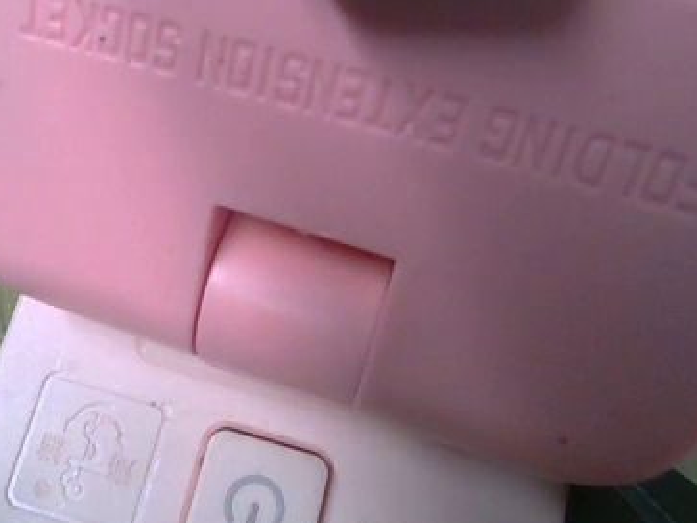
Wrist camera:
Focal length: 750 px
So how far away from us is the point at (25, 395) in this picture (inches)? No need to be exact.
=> 3 in
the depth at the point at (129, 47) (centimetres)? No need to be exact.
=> 5 cm
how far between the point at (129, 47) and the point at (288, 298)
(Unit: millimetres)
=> 23 mm
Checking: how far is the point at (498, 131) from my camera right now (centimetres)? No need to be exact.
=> 5 cm
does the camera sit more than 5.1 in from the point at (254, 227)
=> Nope
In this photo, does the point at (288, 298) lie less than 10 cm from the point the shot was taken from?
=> Yep
